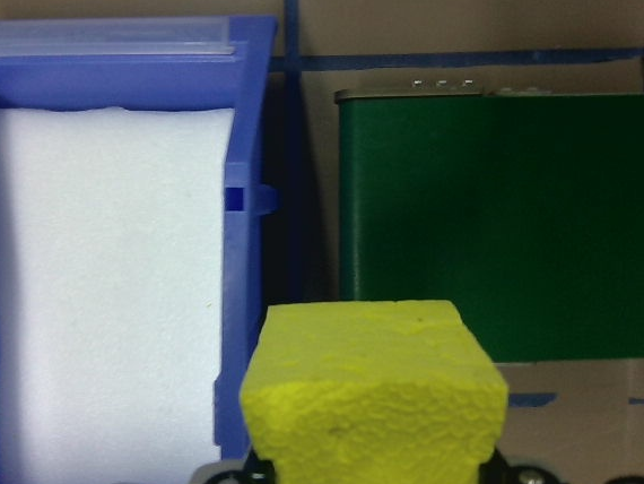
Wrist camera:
Query: Going by depth from the camera, is the white foam slab near (x=106, y=300) the nearer one relative to the point at (x=356, y=476)?
(1) No
(2) Yes
Result: (1) No
Query: Taking 15 cm as the threshold, is the point at (x=249, y=302) beyond it from the camera?
(1) No
(2) Yes
Result: (2) Yes
Query: is the point at (x=455, y=14) closer than 78 cm to the camera
(1) No
(2) Yes
Result: (2) Yes
Query: ok so the point at (x=467, y=265) and the point at (x=293, y=388), which one is further away from the camera in this shot
(1) the point at (x=293, y=388)
(2) the point at (x=467, y=265)
Result: (2) the point at (x=467, y=265)
Query: In this picture, how far from the camera is the point at (x=386, y=359)?
(1) 49.8 cm
(2) 24.9 cm
(3) 12.4 cm
(4) 6.2 cm
Result: (3) 12.4 cm
Query: How far away from the viewer does the point at (x=480, y=232) sit?
(1) 88.0 cm
(2) 50.7 cm
(3) 29.2 cm
Result: (3) 29.2 cm
Query: Please compute the straight-line distance between the white foam slab near (x=106, y=300) and the point at (x=455, y=14).
(1) 15.6 cm
(2) 29.9 cm
(3) 8.2 cm
Result: (2) 29.9 cm
